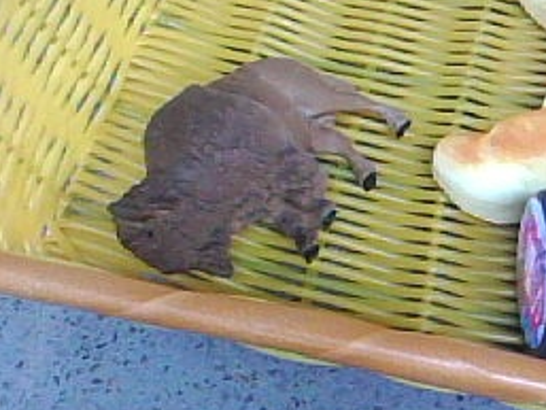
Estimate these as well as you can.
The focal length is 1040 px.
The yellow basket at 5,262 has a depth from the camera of 22 cm.
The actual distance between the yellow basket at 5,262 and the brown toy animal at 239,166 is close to 8 cm.
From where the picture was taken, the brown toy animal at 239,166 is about 29 cm away.
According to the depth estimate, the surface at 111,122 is 33 cm from the camera.
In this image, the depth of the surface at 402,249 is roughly 30 cm.
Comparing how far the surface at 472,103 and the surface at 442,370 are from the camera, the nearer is the surface at 442,370.
